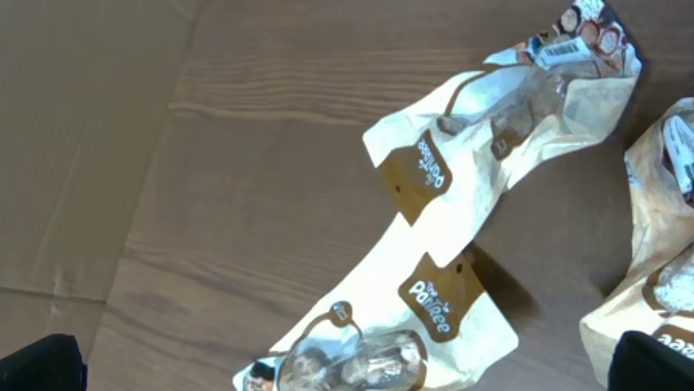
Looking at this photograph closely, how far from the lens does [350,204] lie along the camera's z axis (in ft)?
1.566

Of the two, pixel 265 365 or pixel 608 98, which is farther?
pixel 265 365

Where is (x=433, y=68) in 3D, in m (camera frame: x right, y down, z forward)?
(0.081, -0.120, 0.477)

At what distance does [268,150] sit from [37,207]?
0.255 meters

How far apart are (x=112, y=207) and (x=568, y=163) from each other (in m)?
0.497

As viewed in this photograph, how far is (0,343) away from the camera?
0.502m

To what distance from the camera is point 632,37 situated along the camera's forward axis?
40.3cm

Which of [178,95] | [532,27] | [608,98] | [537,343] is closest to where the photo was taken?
[608,98]

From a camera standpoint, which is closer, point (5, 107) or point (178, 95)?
point (5, 107)

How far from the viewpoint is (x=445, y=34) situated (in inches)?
18.92

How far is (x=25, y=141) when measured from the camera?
0.501 meters

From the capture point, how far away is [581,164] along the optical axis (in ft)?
1.292

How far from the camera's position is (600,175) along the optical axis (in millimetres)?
385

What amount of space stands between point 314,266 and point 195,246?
6.24 inches

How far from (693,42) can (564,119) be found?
0.118 metres

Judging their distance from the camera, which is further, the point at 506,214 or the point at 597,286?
the point at 506,214

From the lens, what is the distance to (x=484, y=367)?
13.75 inches

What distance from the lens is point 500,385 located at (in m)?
0.378

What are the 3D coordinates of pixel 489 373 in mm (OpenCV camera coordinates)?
(106, 133, 384)

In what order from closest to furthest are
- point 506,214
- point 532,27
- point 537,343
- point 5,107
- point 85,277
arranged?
point 537,343 < point 506,214 < point 532,27 < point 5,107 < point 85,277

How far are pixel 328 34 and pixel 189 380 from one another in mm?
396

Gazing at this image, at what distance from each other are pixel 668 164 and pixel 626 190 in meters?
0.056

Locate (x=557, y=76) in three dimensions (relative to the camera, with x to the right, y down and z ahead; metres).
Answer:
(0.150, -0.085, 0.365)
